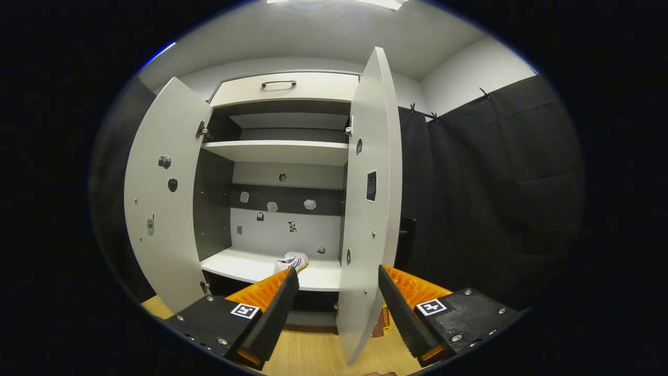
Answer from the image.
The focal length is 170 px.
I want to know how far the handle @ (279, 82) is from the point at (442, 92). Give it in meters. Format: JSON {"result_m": 1.70}
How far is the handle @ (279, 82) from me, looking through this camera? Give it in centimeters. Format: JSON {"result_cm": 40}
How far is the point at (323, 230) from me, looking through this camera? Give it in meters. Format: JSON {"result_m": 0.69}
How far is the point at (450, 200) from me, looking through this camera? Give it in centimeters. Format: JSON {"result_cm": 79}
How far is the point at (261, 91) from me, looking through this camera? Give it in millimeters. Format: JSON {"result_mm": 391}
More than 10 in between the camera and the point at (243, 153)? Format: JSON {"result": true}
